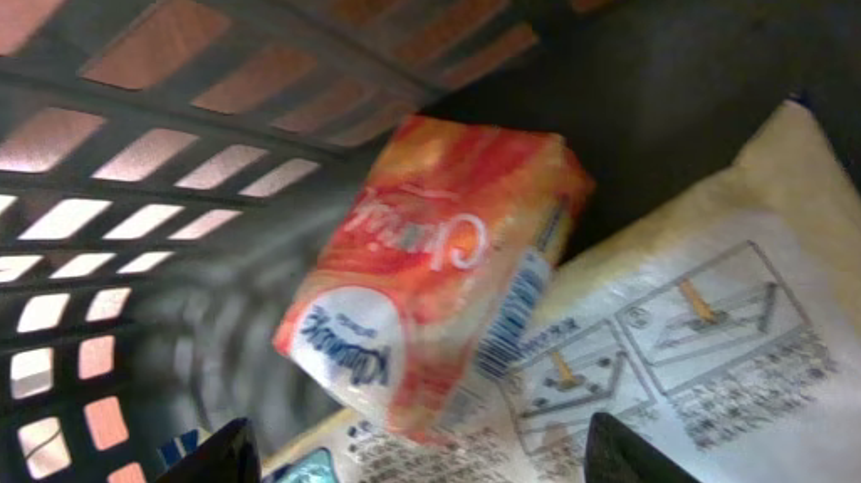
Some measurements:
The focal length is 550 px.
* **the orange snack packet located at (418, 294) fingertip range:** 3.6 cm
